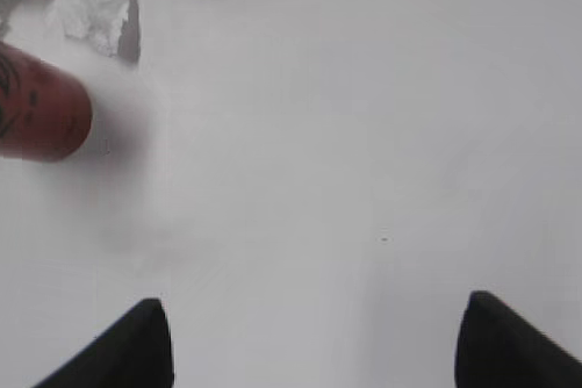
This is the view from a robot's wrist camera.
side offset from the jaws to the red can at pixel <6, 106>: Left: 13.0 cm
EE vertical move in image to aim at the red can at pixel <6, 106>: Up
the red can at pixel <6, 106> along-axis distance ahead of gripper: 14.8 cm
